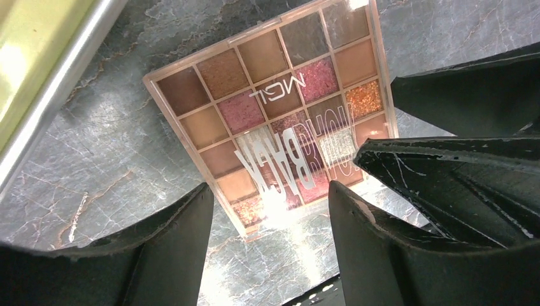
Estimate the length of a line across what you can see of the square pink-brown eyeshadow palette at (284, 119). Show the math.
True size ≈ 10.2 cm
Endpoints: (193, 159), (386, 75)
Size in the image = sqrt((386 - 193)^2 + (159 - 75)^2) = 210 px
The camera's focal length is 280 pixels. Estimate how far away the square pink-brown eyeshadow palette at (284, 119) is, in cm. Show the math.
Depth = focal length * true size / size in the image = 280 * 10.2 / 210 = 13.6 cm
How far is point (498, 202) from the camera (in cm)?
8.8
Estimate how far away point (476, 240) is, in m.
0.101
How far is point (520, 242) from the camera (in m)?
0.091
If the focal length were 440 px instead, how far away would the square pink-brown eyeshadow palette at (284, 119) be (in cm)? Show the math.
Depth = focal length * true size / size in the image = 440 * 10.2 / 210 = 21.4 cm
